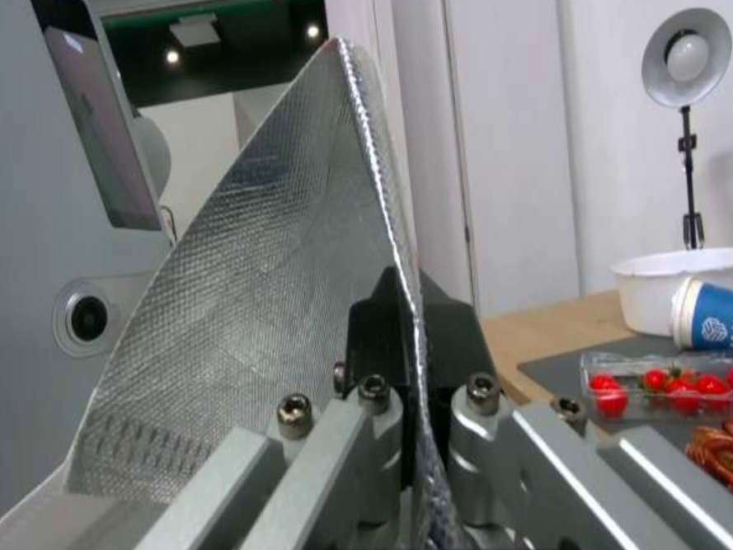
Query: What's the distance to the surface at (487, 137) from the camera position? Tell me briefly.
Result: Maybe 137cm.
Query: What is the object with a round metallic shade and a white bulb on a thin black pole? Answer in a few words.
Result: A lamp
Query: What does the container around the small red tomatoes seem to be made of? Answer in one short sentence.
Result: It seems to be made of clear plastic.
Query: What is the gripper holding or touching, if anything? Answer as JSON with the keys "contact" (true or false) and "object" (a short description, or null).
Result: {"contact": true, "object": "silver foil-like sheet or pouch with a textured surface"}
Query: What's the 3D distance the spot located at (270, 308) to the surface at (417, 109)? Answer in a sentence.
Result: That's roughly 132cm.
